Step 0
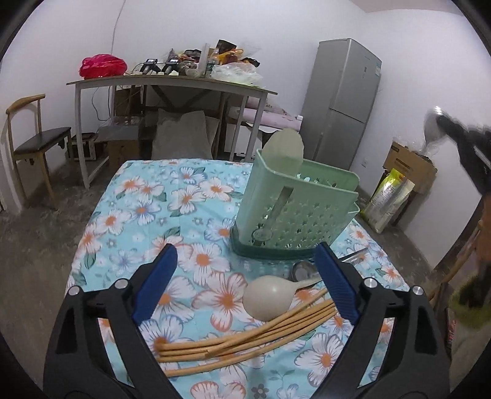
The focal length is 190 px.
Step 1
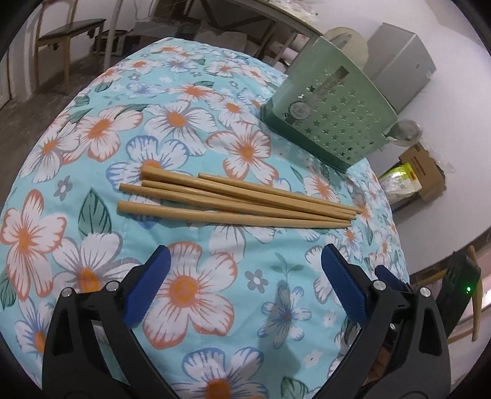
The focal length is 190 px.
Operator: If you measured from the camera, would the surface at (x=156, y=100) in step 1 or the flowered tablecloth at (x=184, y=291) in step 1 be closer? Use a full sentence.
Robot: Between the surface at (x=156, y=100) in step 1 and the flowered tablecloth at (x=184, y=291) in step 1, the one that comes first in depth is the flowered tablecloth at (x=184, y=291) in step 1.
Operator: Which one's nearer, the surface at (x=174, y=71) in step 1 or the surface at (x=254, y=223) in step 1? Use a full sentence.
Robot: Of the surface at (x=174, y=71) in step 1 and the surface at (x=254, y=223) in step 1, the lower depth value goes to the surface at (x=254, y=223) in step 1.
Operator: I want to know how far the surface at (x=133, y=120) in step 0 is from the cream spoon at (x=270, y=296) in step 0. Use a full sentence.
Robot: The straight-line distance between the surface at (x=133, y=120) in step 0 and the cream spoon at (x=270, y=296) in step 0 is 129.8 cm.
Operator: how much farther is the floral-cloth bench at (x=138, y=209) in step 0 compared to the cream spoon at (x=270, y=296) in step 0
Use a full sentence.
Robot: The front-to-back separation from the cream spoon at (x=270, y=296) in step 0 back to the floral-cloth bench at (x=138, y=209) in step 0 is 9.0 cm.
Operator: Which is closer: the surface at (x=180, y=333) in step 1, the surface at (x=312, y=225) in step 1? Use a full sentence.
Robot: Looking at the surface at (x=180, y=333) in step 1 and the surface at (x=312, y=225) in step 1, what sits nearer the lens is the surface at (x=180, y=333) in step 1.
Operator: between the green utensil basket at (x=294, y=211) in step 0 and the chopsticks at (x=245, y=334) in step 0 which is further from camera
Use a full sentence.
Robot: For the green utensil basket at (x=294, y=211) in step 0 versus the chopsticks at (x=245, y=334) in step 0, the deeper object is the green utensil basket.
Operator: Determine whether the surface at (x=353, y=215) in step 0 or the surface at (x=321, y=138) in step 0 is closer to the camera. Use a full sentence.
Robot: Between the surface at (x=353, y=215) in step 0 and the surface at (x=321, y=138) in step 0, the one more in the foreground is the surface at (x=353, y=215) in step 0.
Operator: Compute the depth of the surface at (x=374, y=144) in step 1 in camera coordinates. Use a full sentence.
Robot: The distance between the lens and the surface at (x=374, y=144) in step 1 is 23.1 cm.
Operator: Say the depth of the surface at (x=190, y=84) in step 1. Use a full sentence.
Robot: In camera coordinates, the surface at (x=190, y=84) in step 1 has a depth of 21.1 cm.
